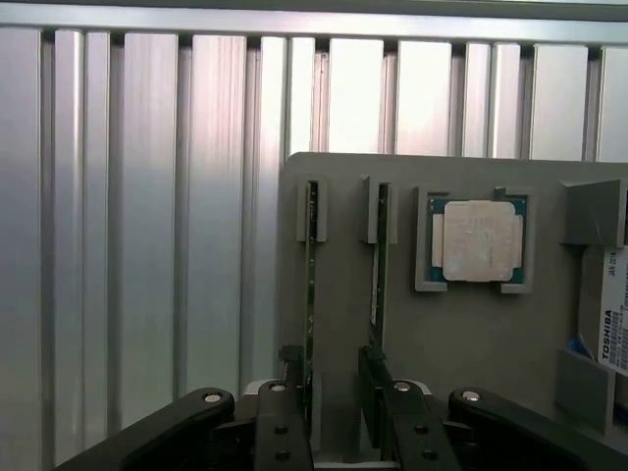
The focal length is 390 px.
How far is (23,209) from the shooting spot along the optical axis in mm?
227

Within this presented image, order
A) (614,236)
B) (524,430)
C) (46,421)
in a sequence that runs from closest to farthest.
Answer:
(524,430) < (614,236) < (46,421)

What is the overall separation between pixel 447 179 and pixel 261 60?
0.419 feet

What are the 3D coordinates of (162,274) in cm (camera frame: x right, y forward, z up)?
(-8.9, 22.8, -2.0)

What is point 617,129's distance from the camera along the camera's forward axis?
225 millimetres

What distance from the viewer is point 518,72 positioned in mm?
227

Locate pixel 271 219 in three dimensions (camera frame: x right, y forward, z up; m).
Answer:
(-0.024, 0.227, 0.012)

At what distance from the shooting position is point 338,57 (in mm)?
224

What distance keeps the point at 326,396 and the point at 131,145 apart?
185 mm

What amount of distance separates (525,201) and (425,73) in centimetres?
9.3

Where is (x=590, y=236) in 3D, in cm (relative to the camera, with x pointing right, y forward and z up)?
(14.5, 20.0, 0.2)

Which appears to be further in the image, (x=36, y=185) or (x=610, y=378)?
(x=36, y=185)

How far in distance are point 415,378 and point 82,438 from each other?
203 millimetres

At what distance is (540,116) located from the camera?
225 millimetres

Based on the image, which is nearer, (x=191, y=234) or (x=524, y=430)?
(x=524, y=430)

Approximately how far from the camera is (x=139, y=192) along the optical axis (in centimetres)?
22.7

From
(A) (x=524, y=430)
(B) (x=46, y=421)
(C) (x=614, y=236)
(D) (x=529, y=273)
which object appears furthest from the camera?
(B) (x=46, y=421)

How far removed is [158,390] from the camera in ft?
0.755

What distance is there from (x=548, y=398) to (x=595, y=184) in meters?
0.124

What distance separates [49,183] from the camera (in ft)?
0.752

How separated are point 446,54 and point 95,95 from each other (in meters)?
0.208

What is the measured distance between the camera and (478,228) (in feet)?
0.676
